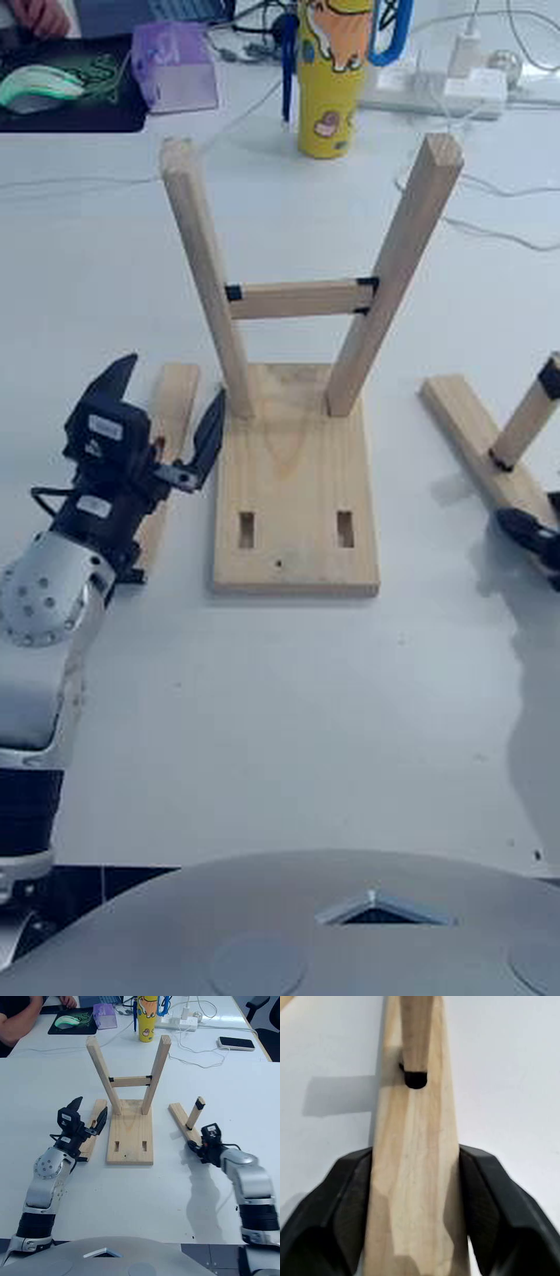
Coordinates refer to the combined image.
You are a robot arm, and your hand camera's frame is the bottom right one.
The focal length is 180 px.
Q1. How far off is the loose leg located at column 415, row 1171 from whoever took this picture?
A1. 80 mm

Q2. What is the distance between the loose leg located at column 415, row 1171 and the spot at pixel column 445, row 1148, measured point to point?
A2. 19 mm

Q3. Seen from the camera, which is farther off, the spot at pixel column 491, row 1160 or the spot at pixel column 420, row 1101?
A3. the spot at pixel column 420, row 1101

Q4. Pick the nearer of the spot at pixel column 354, row 1248 and the spot at pixel column 445, row 1148.
A4. the spot at pixel column 354, row 1248

Q5. Can you tell if the spot at pixel column 439, row 1213 is more than 40 mm away from the camera?
A5. yes

Q6. Has the spot at pixel column 442, row 1240 got more than 90 mm of space between it and the camera?
A6. no

Q7. Tell me the distance between the camera and the spot at pixel column 293, row 1125.
A7. 96 mm

